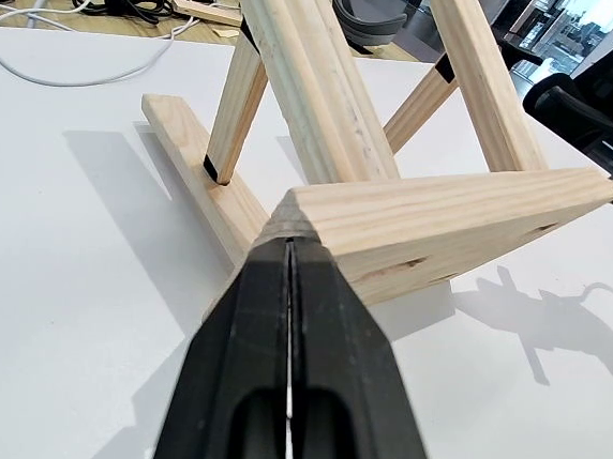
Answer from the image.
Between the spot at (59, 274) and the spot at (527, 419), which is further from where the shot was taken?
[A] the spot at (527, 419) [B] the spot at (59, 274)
A
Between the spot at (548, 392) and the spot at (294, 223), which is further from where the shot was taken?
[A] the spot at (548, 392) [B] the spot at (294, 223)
A
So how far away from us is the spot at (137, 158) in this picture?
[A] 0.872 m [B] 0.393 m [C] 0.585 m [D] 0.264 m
D
